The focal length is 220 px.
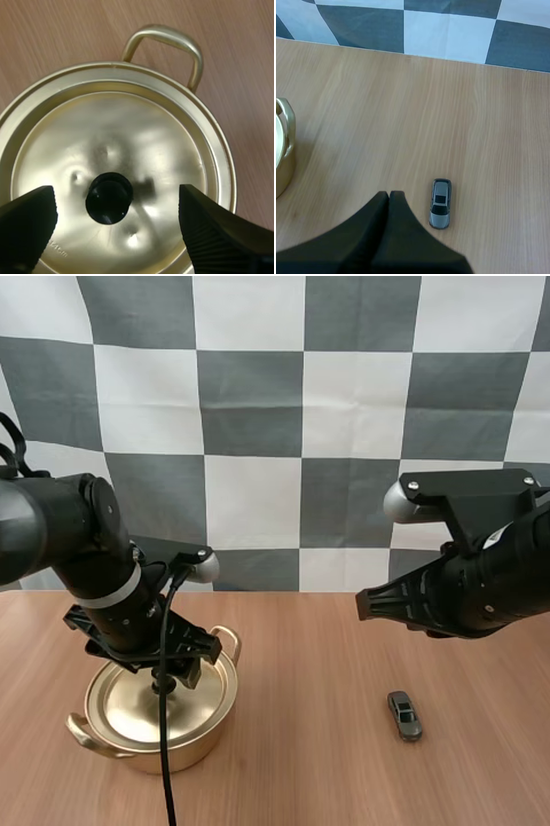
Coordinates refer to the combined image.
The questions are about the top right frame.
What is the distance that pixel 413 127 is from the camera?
36.4 cm

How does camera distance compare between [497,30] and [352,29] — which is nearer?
[497,30]

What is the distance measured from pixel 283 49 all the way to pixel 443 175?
0.413 meters

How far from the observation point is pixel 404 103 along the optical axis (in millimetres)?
385

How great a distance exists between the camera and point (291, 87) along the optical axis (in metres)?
0.413

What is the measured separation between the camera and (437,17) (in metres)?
0.374

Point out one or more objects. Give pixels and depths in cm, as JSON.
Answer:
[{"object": "wooden table", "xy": [504, 114], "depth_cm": 36.6}, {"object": "small grey toy car", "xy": [441, 203], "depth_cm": 29.1}]

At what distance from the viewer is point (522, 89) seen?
15.13 inches

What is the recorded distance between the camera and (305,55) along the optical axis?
44.6cm

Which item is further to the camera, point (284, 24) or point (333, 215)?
point (284, 24)

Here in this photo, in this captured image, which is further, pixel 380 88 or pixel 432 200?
pixel 380 88

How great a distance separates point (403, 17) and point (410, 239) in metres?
0.401

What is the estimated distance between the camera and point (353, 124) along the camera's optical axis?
1.221ft

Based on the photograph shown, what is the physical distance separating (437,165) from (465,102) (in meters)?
0.123

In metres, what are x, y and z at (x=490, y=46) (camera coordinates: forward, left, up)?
(0.390, -0.137, 0.160)

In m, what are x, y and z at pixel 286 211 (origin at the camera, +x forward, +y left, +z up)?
(0.317, 0.183, -0.107)

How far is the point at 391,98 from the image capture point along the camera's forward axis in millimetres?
390

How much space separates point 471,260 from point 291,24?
0.577m
